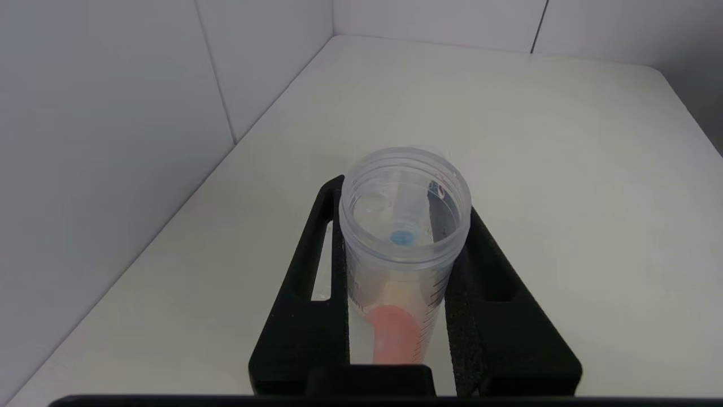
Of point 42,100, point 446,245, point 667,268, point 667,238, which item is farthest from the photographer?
point 667,238

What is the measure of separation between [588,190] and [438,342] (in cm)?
26.4

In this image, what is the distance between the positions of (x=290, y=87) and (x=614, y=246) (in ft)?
1.543

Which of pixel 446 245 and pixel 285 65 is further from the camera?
pixel 285 65

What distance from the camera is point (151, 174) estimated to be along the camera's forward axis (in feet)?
1.121

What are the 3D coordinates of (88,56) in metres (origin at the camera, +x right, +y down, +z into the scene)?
(-0.197, -0.105, 0.263)

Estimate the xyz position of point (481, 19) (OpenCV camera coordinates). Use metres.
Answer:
(0.222, -0.326, 0.652)

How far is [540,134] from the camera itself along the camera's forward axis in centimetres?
48.6

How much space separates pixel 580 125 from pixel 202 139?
49.4cm

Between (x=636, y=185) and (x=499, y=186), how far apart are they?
0.159 meters

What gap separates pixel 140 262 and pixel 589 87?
0.673 metres

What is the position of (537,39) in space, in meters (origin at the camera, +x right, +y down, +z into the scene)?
(0.324, -0.290, 0.653)

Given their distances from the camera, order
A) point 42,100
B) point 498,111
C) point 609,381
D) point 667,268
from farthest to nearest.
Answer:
point 498,111 → point 667,268 → point 609,381 → point 42,100

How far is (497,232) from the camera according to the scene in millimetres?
365

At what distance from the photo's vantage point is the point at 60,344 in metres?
0.281

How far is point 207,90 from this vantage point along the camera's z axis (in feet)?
1.300

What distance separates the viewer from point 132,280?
0.321 meters

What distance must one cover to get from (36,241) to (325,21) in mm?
574

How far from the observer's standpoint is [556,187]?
411mm

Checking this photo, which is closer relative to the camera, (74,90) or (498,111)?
(74,90)

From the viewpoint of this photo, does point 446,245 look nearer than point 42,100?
Yes

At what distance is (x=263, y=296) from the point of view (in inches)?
12.33

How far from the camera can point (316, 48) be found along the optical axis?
659 millimetres
